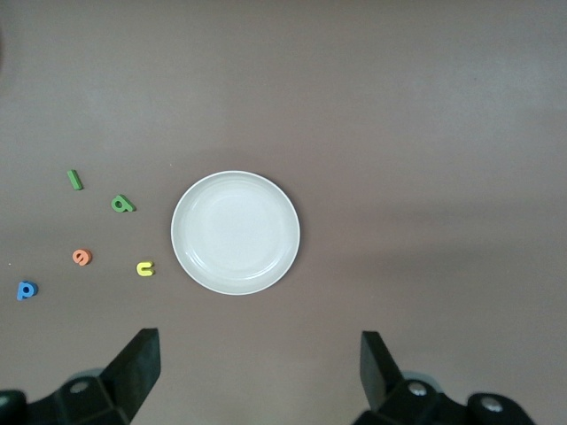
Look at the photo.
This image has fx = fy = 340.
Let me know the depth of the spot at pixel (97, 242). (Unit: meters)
0.559 m.

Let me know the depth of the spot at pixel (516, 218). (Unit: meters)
0.550 m.

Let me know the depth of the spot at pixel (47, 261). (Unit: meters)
0.565 m.

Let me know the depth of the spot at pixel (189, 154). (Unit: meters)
0.530 m.

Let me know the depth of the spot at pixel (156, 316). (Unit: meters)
0.586 m.

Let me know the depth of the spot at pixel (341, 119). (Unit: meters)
0.520 m.

